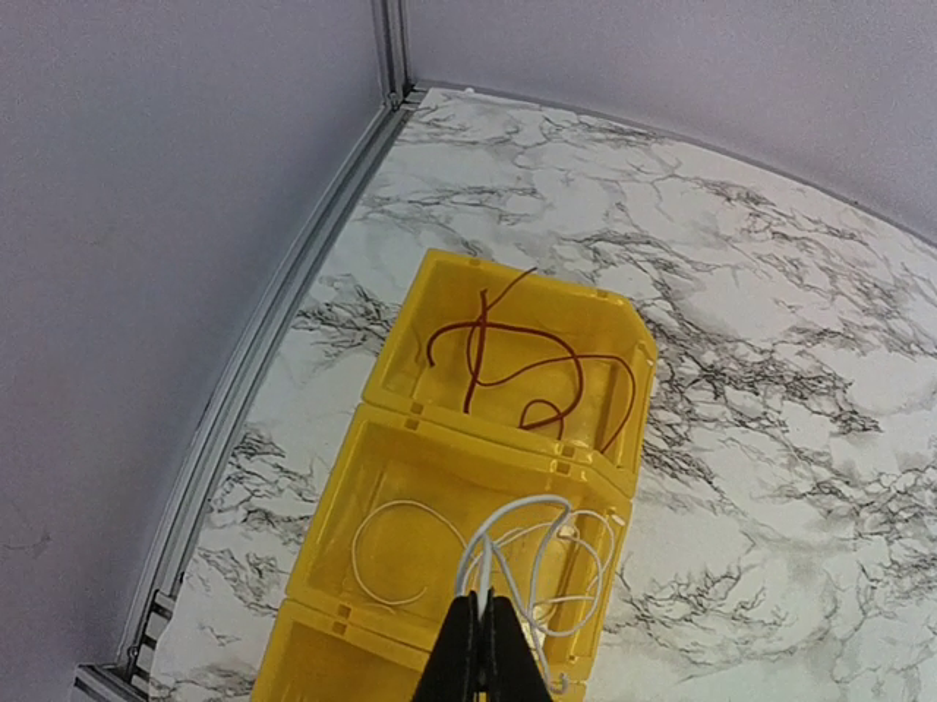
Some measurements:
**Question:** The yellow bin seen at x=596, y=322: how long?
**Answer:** Around 18.0 cm.

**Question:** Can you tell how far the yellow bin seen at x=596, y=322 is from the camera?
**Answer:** Around 33.6 cm.

